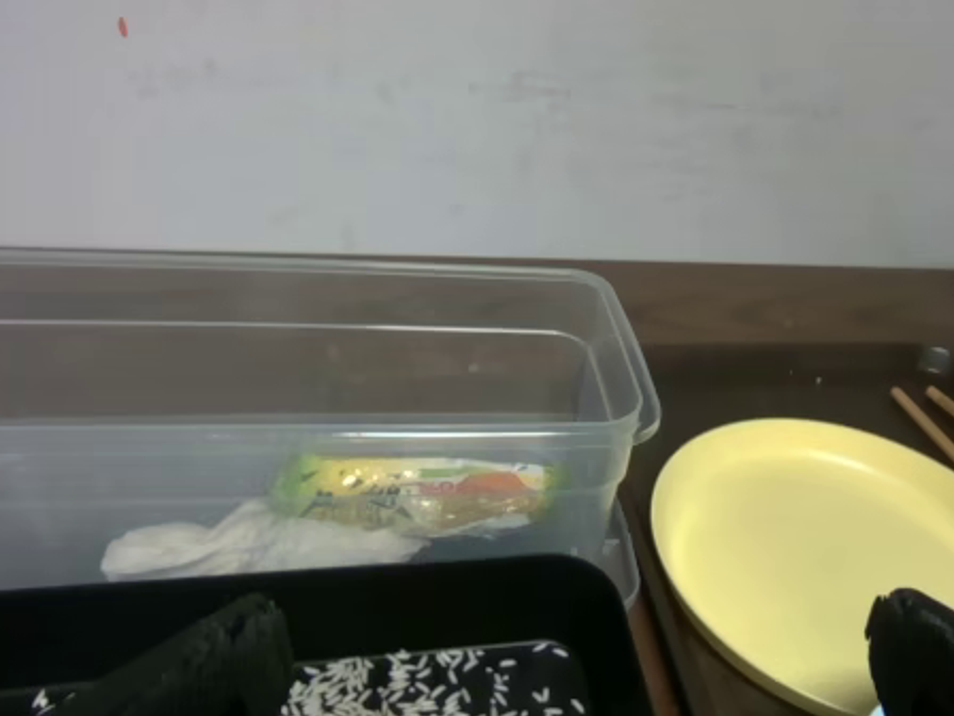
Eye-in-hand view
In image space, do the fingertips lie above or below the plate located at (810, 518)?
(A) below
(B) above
(A)

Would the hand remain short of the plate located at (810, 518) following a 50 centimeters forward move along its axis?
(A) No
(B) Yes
(A)

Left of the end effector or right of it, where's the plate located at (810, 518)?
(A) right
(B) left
(A)

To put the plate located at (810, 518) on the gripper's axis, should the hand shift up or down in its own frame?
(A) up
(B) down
(B)

